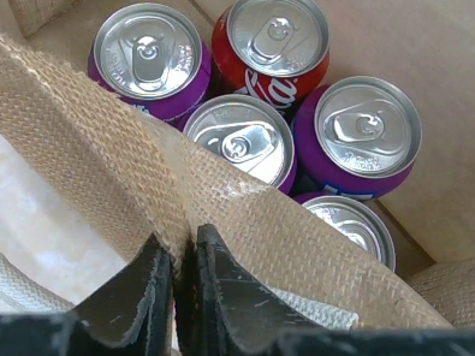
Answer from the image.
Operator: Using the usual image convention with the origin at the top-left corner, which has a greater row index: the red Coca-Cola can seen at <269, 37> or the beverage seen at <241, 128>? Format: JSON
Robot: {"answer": "the beverage"}
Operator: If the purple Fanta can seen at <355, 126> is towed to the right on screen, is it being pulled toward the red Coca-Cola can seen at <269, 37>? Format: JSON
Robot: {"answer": "no"}
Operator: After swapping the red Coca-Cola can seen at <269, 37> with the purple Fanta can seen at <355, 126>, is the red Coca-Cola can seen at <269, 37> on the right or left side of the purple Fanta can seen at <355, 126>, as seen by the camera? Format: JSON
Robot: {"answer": "right"}
